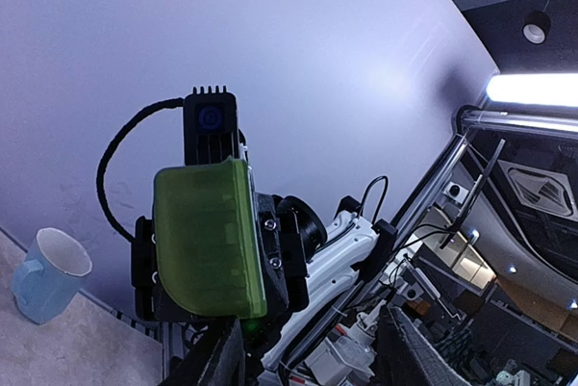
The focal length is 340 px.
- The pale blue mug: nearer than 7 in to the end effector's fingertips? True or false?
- false
